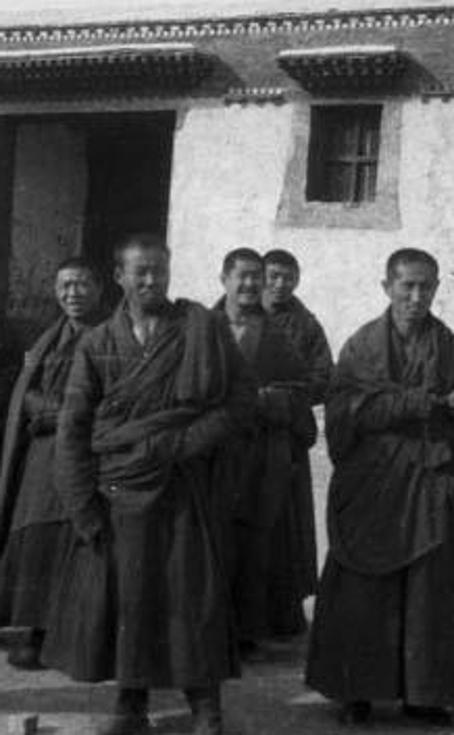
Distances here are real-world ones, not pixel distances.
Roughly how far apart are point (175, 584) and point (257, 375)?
1.79 m

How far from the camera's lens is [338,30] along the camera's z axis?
15.8 metres

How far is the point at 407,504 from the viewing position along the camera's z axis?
16.4ft

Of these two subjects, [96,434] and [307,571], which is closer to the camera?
[96,434]

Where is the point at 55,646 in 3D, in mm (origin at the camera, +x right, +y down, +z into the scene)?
(-591, 961, 4797)

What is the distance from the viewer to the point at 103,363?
4.70 m

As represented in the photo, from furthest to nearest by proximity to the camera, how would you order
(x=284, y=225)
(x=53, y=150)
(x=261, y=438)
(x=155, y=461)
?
(x=53, y=150) > (x=284, y=225) > (x=261, y=438) > (x=155, y=461)

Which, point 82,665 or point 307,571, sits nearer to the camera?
point 82,665

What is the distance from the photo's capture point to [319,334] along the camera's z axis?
657 centimetres

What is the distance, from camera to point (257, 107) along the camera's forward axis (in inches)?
646

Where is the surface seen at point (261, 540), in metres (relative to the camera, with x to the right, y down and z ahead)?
(0.15, 0.77, 6.18)

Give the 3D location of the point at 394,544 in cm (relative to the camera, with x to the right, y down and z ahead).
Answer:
(61, 64, 497)

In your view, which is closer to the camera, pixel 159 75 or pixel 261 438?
pixel 261 438

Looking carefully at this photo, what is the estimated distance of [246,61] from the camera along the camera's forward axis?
16.4 meters

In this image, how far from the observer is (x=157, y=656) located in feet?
15.0

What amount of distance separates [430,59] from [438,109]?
0.56 m

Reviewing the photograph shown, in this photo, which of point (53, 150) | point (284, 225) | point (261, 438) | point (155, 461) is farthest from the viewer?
point (53, 150)

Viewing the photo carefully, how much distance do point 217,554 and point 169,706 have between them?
0.88 m

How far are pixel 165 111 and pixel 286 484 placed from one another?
1149cm

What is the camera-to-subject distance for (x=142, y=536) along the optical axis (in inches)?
179

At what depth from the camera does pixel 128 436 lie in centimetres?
456

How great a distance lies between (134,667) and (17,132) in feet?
49.1

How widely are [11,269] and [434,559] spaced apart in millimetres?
14289
